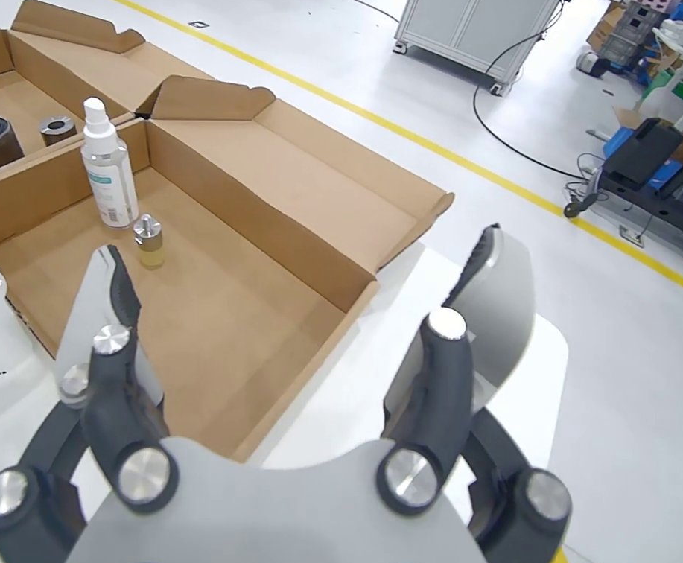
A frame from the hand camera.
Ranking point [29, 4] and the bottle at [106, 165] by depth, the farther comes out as point [29, 4].
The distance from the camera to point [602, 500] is 101 centimeters.
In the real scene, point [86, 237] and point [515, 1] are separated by 292 centimeters, point to point.
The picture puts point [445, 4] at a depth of 234 centimeters.
